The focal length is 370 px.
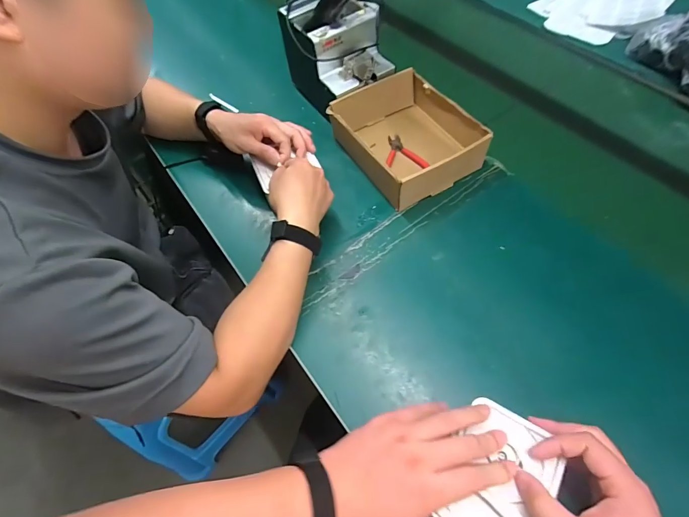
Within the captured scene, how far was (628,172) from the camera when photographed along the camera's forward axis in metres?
0.55

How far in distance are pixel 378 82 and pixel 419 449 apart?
1.838 ft

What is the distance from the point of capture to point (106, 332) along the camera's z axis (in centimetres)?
34.0

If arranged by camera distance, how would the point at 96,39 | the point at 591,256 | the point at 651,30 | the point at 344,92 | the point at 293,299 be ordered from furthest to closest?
the point at 651,30, the point at 344,92, the point at 591,256, the point at 293,299, the point at 96,39

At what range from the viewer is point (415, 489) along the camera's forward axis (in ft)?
1.05

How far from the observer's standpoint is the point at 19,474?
1.04 metres

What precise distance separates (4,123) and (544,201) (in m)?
0.66

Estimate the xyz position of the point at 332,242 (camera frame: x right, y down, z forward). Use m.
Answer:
(-0.018, -0.025, 0.565)

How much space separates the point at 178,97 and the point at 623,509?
75.6 centimetres

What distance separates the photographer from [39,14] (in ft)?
0.93

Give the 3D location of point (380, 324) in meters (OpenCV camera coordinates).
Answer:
(0.048, 0.089, 0.498)

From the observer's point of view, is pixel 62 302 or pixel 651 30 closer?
pixel 62 302

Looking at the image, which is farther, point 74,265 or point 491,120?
point 491,120

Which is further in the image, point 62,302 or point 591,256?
point 591,256

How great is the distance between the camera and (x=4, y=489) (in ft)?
3.40

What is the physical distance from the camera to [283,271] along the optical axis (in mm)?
453

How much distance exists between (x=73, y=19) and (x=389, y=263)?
1.387 feet

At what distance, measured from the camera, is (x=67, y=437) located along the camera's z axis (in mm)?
1121

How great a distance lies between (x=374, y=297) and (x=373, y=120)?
1.143 feet

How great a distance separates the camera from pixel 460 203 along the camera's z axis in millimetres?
587

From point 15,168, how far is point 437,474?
465 millimetres

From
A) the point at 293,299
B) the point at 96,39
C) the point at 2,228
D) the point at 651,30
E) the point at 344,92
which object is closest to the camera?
the point at 2,228

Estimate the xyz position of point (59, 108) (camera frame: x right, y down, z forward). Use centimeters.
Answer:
(-28.0, -14.8, 36.4)
